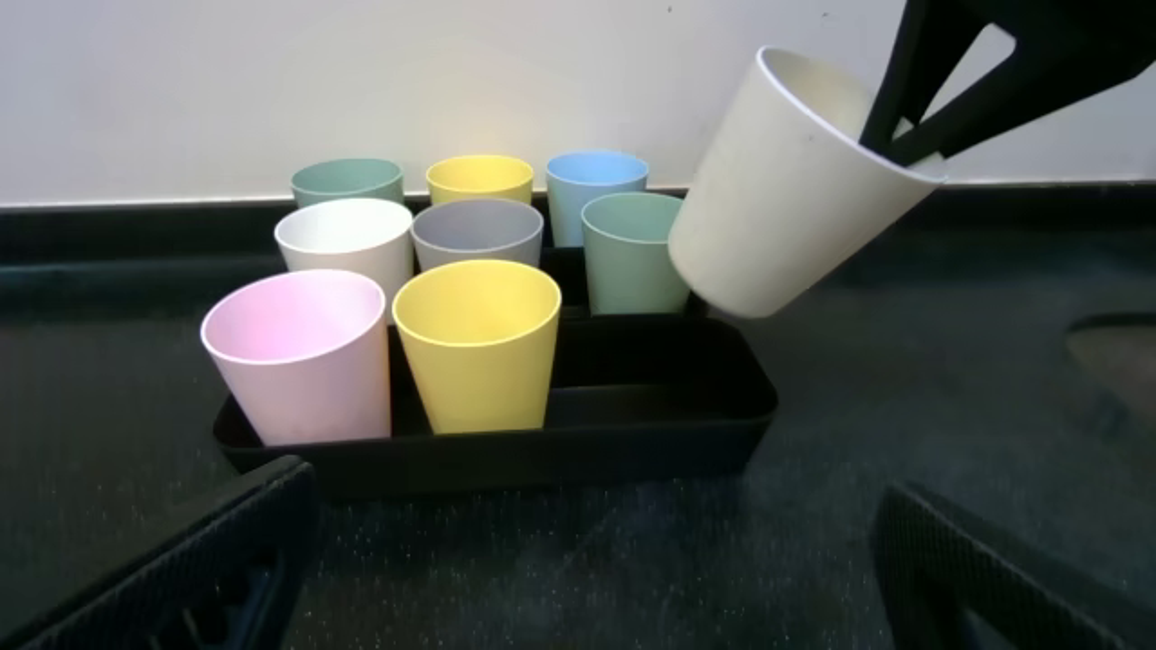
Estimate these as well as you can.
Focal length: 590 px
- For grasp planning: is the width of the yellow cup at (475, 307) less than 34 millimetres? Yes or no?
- No
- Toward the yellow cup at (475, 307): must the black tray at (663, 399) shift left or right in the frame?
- Left
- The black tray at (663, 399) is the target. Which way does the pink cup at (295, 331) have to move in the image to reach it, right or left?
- Right
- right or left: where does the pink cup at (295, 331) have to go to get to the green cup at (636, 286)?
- Right
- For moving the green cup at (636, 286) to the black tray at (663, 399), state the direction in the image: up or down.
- Down
